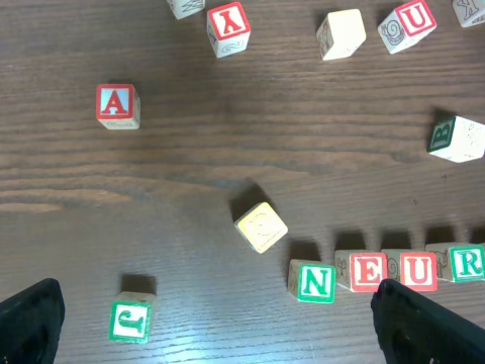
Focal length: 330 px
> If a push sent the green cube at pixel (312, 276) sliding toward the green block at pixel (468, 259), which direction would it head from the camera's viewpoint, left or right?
Right
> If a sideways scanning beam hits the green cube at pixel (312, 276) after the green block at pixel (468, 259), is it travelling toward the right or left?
Left
